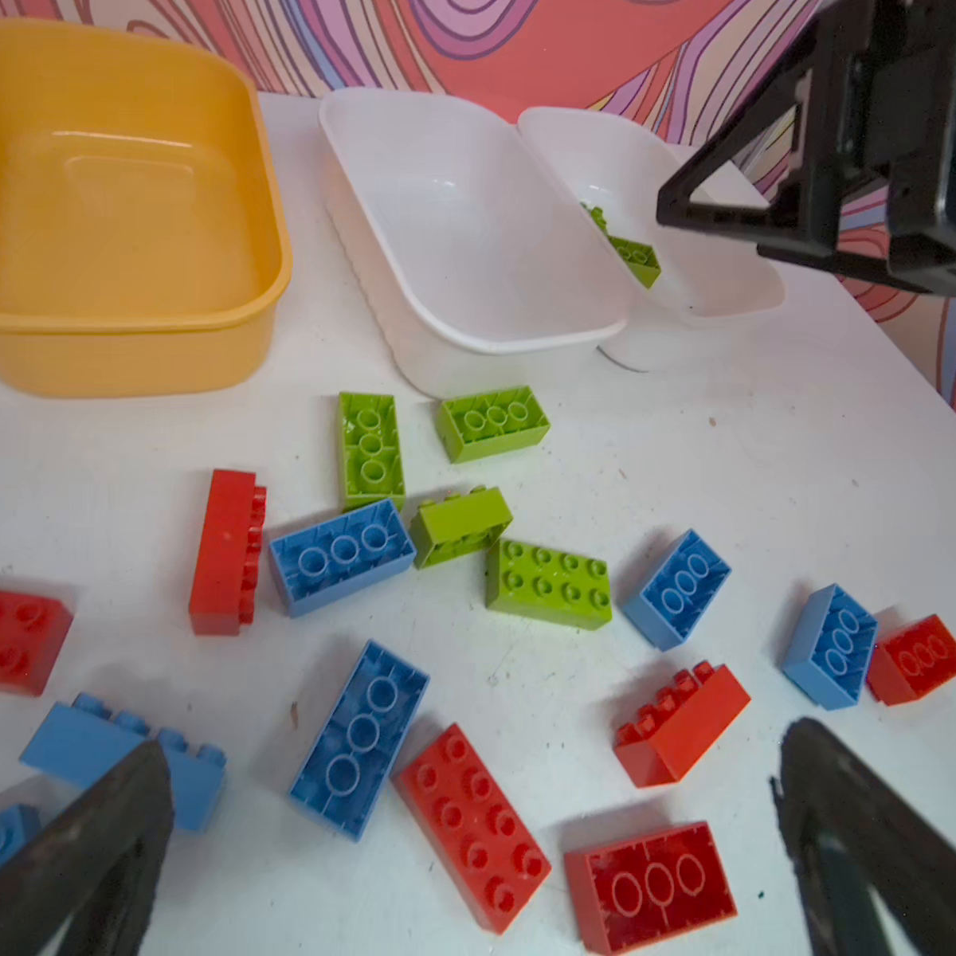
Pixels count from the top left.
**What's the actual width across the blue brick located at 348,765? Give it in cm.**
Just about 3.2 centimeters.

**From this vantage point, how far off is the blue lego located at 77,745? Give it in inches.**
I'd say 7.2 inches.

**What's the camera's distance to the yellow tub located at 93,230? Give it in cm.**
34.0 centimeters from the camera.

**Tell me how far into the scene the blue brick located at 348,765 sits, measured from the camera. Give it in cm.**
It's 21.6 centimeters away.

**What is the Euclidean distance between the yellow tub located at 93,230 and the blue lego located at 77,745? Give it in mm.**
Somewhere around 294 millimeters.

